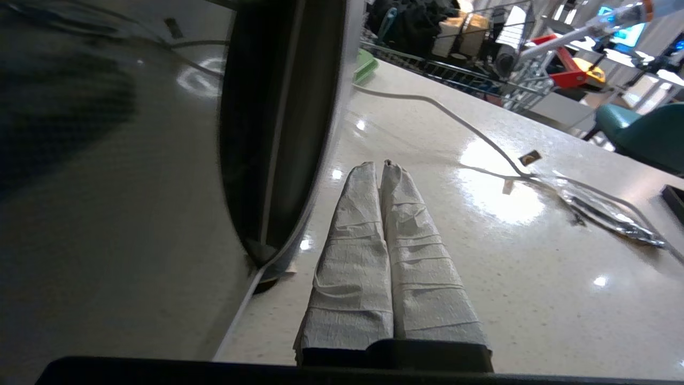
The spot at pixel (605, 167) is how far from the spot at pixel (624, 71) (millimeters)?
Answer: Close to 2471 mm.
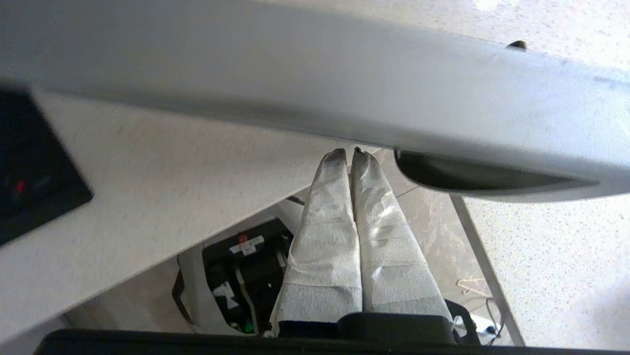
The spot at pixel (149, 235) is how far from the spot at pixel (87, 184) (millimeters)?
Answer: Close to 87 mm.
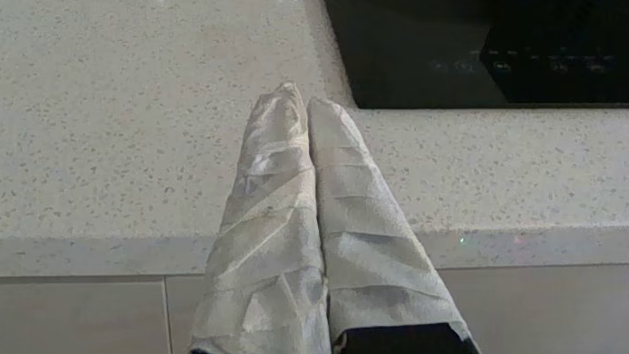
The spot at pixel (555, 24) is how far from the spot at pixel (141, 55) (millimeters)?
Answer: Close to 343 mm.
